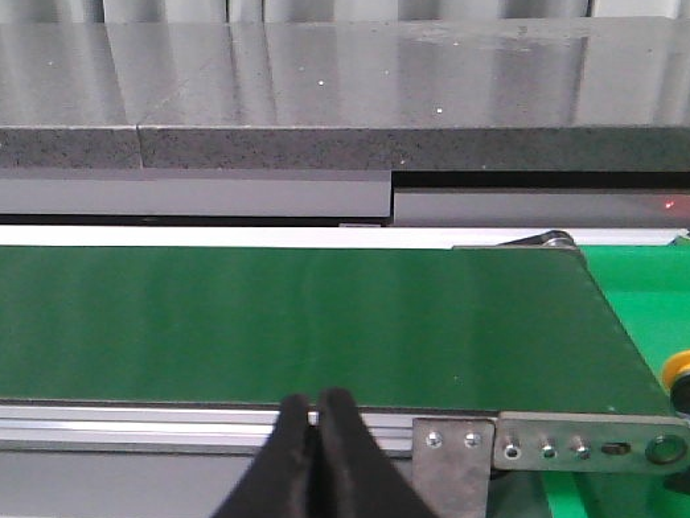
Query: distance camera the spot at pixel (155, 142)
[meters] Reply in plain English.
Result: From the lens, the spot at pixel (155, 142) is about 0.557 m away.
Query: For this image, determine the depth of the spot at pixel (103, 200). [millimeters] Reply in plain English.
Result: The spot at pixel (103, 200) is at a depth of 595 mm.
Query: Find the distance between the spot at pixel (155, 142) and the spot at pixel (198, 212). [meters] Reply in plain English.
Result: The 3D distance between the spot at pixel (155, 142) and the spot at pixel (198, 212) comes to 0.077 m.
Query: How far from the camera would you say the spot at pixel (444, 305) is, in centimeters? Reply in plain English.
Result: From the lens, the spot at pixel (444, 305) is about 34.9 cm away.
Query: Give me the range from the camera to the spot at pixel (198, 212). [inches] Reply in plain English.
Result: The distance between the lens and the spot at pixel (198, 212) is 23.6 in.
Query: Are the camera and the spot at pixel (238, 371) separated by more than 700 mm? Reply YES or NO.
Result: NO
